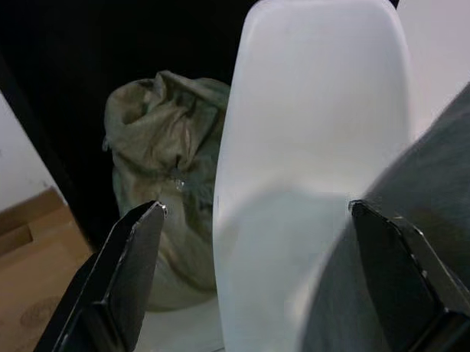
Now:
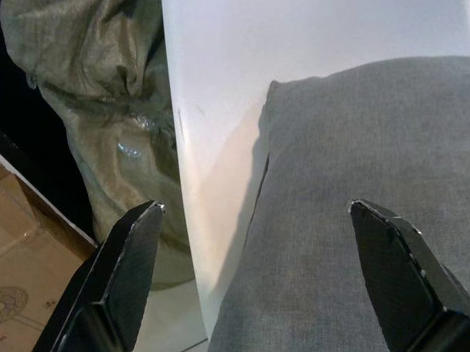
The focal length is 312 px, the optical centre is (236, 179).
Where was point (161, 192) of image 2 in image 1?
[185, 239]
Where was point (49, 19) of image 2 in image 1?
[144, 126]
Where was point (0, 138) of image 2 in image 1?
[65, 181]
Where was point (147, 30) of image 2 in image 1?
[200, 130]
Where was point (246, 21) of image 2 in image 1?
[272, 147]
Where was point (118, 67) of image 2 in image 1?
[177, 155]
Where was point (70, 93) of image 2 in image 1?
[138, 166]
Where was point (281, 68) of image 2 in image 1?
[288, 176]
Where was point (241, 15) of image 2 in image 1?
[270, 143]
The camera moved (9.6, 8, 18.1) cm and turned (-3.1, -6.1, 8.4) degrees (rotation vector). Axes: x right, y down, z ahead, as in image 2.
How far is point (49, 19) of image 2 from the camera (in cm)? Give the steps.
In image 1: (144, 126)
Lens distortion: small
Without the rotation = (144, 126) rotated by (3.1, 6.1, -8.4) degrees = (171, 122)
Parallax in x = 171 - 49 = 122 px
Pixels from centre = 171 - 236 = -65 px
Depth = (focal length · move right - pixels from centre · move ahead) / parallax = (312 · 9.6 - (-65) · 18.1) / 122 = (2995.2 - (-1176.5)) / 122 = 4171.7 / 122 = 34.2 cm
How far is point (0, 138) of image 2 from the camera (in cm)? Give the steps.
In image 1: (65, 181)
Lens distortion: small
Without the rotation = (65, 181) rotated by (3.1, 6.1, -8.4) degrees = (107, 186)
Parallax in x = 107 - 0 = 107 px
Pixels from centre = 107 - 236 = -129 px
Depth = (focal length · move right - pixels from centre · move ahead) / parallax = (312 · 9.6 - (-129) · 18.1) / 107 = (2995.2 - (-2334.9)) / 107 = 5330.1 / 107 = 49.8 cm
